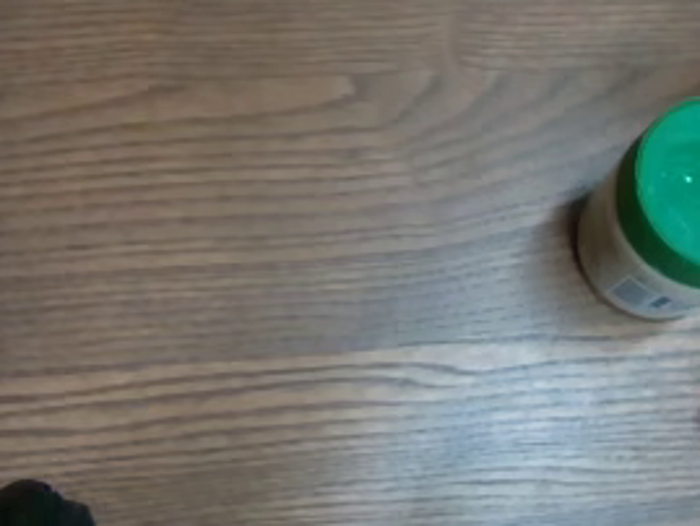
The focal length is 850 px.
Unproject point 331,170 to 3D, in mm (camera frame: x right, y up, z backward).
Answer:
(-6, 40, -368)

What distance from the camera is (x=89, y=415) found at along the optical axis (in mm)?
345

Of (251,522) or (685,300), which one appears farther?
(251,522)

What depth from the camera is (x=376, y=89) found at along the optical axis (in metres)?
0.377

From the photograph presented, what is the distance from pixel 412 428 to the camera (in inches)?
13.37

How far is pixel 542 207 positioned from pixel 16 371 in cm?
22.1

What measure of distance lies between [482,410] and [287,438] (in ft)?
0.255

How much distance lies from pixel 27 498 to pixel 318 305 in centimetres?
25.9

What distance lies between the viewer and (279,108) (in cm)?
37.5

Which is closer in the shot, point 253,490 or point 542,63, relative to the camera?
point 253,490

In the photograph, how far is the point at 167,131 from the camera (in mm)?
374

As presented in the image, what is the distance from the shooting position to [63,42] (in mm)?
385

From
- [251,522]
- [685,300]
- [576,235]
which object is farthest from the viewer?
[576,235]

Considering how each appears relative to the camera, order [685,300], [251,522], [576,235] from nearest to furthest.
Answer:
[685,300]
[251,522]
[576,235]

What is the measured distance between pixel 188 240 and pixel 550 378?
0.522ft

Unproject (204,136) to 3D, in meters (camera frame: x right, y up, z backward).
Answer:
(-0.060, 0.054, -0.373)

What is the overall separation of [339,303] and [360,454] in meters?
0.061

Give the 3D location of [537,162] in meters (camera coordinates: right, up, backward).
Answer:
(0.083, 0.044, -0.366)

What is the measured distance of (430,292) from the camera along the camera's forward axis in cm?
35.3

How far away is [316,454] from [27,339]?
0.121 m

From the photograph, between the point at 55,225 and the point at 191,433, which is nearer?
the point at 191,433

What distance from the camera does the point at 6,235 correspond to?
1.193ft

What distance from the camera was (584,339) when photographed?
0.346 metres
